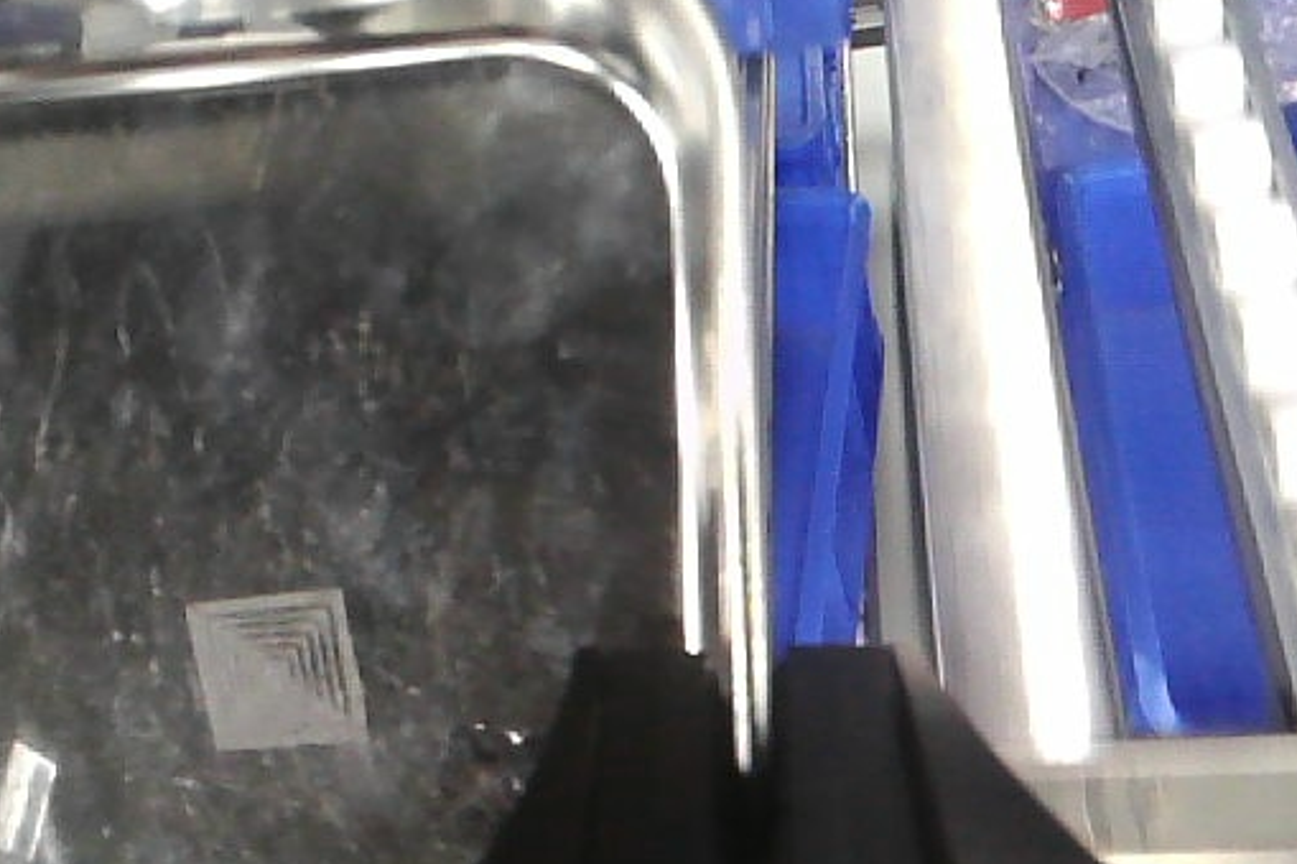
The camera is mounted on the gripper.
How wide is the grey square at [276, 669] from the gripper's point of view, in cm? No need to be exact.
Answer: 2 cm
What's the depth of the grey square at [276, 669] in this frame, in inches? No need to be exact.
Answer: 6 in
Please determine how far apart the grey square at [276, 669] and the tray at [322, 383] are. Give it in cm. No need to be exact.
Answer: 4 cm
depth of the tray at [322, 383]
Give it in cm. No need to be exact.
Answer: 16 cm
